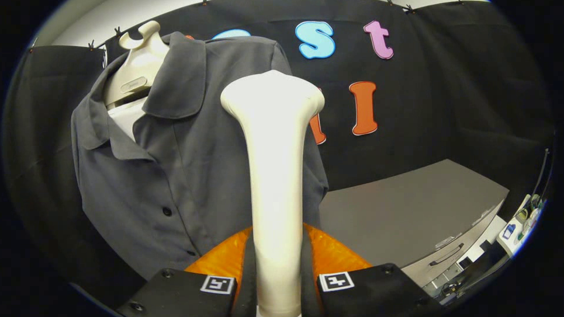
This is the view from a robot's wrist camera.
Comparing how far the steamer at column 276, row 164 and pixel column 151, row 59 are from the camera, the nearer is the steamer at column 276, row 164.
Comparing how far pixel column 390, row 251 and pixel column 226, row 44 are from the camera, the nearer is pixel column 226, row 44.
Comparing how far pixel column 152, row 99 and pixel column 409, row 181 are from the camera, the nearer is pixel column 152, row 99.
